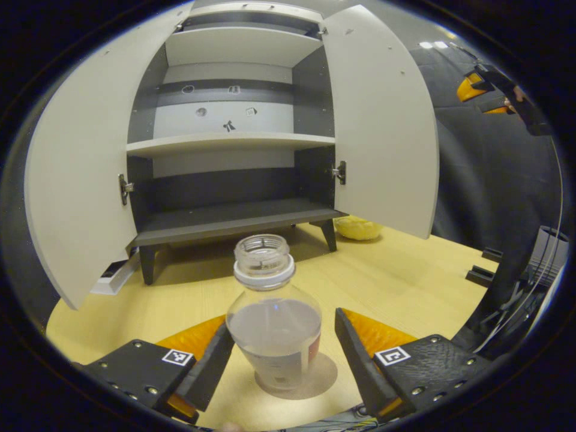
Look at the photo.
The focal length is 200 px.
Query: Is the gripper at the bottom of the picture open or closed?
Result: Open
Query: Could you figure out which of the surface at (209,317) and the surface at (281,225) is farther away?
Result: The surface at (281,225).
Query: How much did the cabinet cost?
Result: Can't tell from the photo
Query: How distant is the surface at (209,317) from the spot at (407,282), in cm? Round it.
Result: Approx. 42 centimetres.
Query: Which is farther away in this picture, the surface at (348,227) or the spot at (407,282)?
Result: The surface at (348,227).
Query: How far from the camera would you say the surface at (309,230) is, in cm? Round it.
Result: Approx. 69 centimetres.
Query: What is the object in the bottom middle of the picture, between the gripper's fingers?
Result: A clear plastic bottle without a cap
